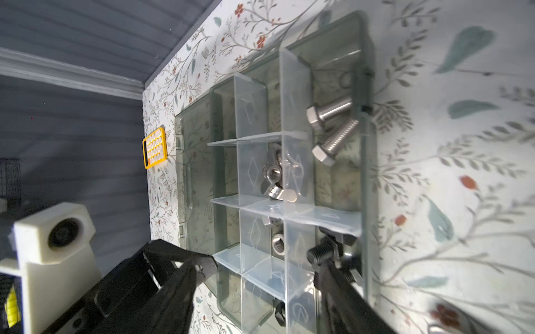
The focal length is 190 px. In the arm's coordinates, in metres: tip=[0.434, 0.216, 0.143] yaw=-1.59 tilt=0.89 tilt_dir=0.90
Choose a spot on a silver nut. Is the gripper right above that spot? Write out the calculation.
Silver nut: pixel (279, 244)
Going straight down, the gripper lands at: (346, 218)
Error right in the image ≈ -0.078 m
Error up in the image ≈ -0.043 m
Image right, in the arm's axes = (cos(yaw), sin(yaw)) = (cos(-1.59), sin(-1.59)) = (-0.019, -1.000)
Image up, in the arm's axes = (-sin(yaw), cos(yaw)) = (1.000, -0.019)
Move = error right × image right + error up × image up = -0.078 × (-0.019, -1.000) + (-0.043) × (1.000, -0.019) = (-0.042, 0.079) m
Target = tip + move = (0.434, 0.216) + (-0.042, 0.079) = (0.392, 0.295) m
Distance to move = √((-0.042)² + 0.079²) = 0.089 m
Lined up (within 0.02 m)? 0.089 ≥ 0.02, so no
